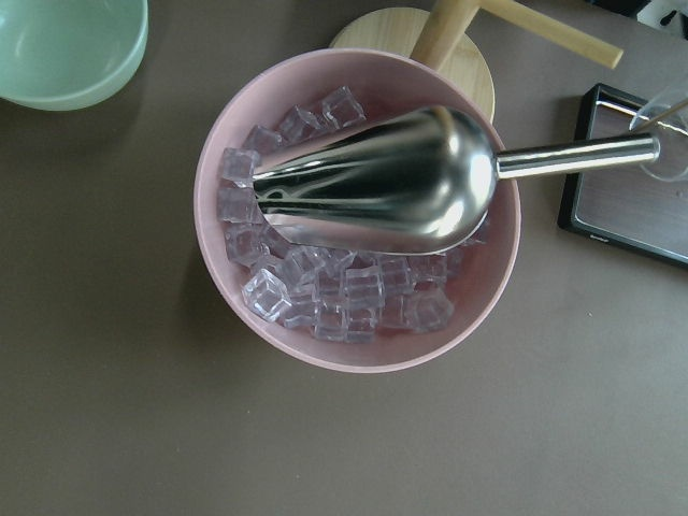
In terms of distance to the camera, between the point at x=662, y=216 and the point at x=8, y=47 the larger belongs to the point at x=662, y=216.
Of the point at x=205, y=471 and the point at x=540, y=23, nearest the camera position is the point at x=540, y=23.
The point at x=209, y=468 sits 351 mm from the camera.
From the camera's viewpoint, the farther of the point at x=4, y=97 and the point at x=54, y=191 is the point at x=54, y=191.
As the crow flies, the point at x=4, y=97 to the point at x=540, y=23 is 327 mm.
